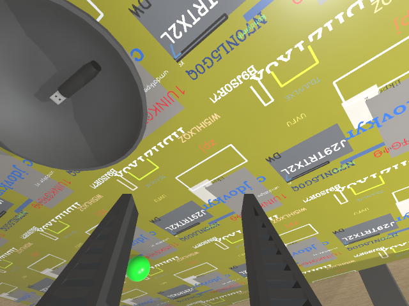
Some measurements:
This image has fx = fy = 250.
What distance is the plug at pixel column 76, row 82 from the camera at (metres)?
The depth is 0.192 m.
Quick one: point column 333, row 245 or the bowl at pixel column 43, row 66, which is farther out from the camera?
I'd go with point column 333, row 245.
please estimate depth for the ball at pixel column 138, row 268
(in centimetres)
Somewhere near 37.9 cm.
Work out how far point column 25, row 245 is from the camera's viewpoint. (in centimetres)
The depth is 38.9 cm.
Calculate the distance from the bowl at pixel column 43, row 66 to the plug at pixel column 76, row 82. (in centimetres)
I get 3.2 cm.
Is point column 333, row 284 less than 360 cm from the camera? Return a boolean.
true
